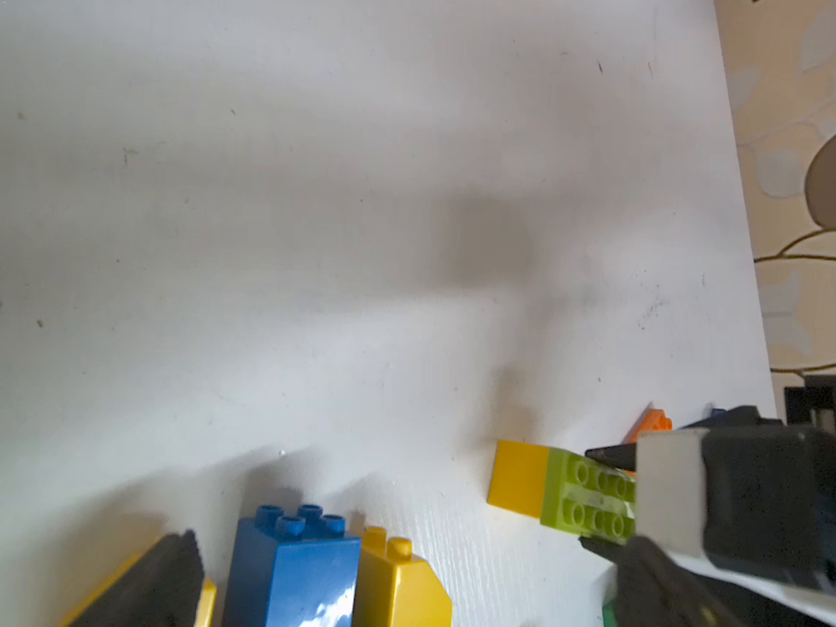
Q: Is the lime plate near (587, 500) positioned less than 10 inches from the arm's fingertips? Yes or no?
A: yes
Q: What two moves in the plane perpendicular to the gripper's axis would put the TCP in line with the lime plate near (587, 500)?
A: right 3.3 inches / down 3.9 inches
